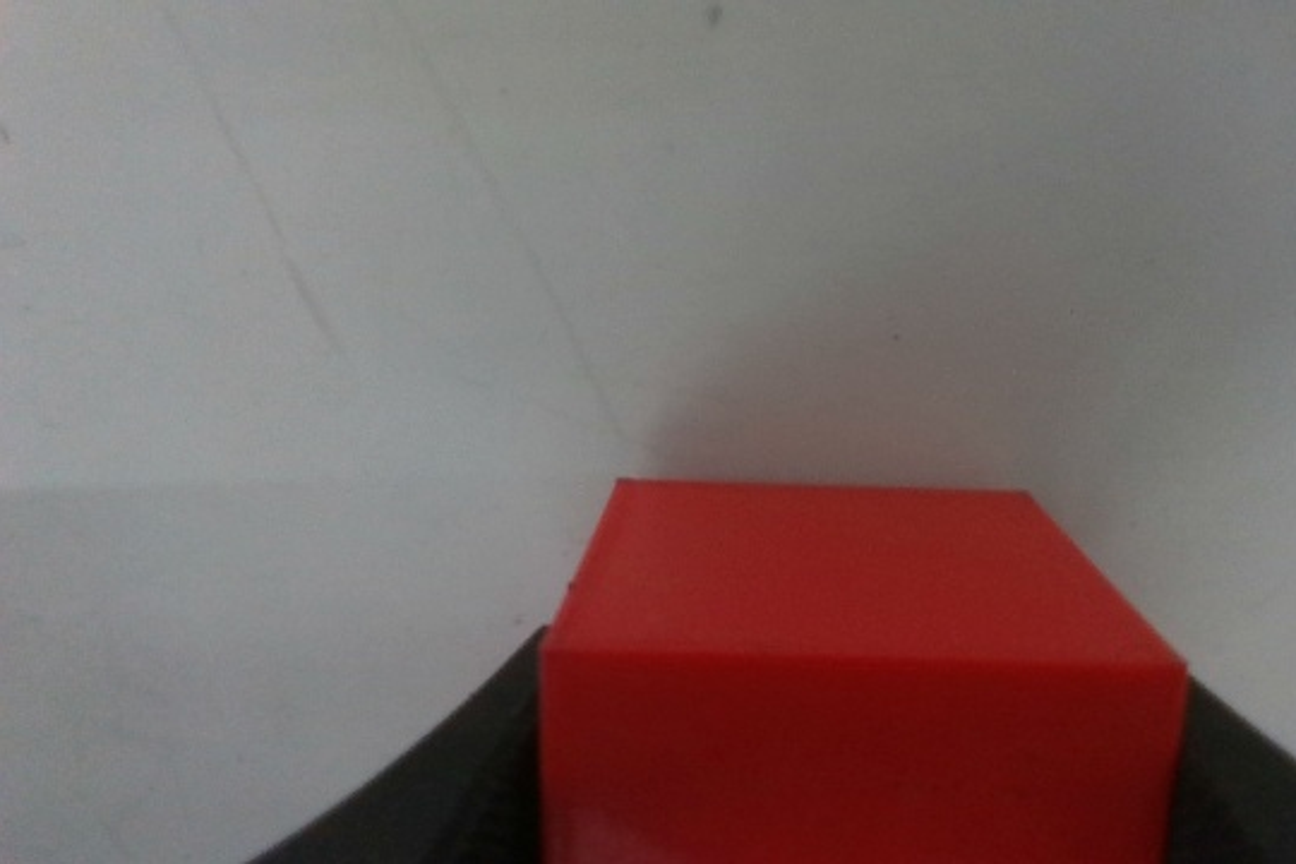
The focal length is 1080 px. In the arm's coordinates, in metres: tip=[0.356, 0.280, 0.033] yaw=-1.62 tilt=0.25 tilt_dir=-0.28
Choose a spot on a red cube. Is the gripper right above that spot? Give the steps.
Red cube: at (862, 682)
Spot straight below the gripper: (814, 730)
Offset right in the picture ≈ 0.001 m
Offset up in the picture ≈ 0.015 m
Picture right, in the arm's axes = (cos(yaw), sin(yaw)) = (cos(-1.62), sin(-1.62)) = (-0.049, -0.999)
Picture up, in the arm's axes = (-sin(yaw), cos(yaw)) = (0.999, -0.049)
Move = offset right · picture right + offset up · picture up = 0.001 · (-0.049, -0.999) + 0.015 · (0.999, -0.049) = (0.015, -0.002) m
Goal = tip + move = (0.356, 0.280) + (0.015, -0.002) = (0.371, 0.278) m
Distance to move = √(0.015² + (-0.002)²) = 0.015 m
Lined up (within 0.02 m)? 0.015 < 0.02, so yes
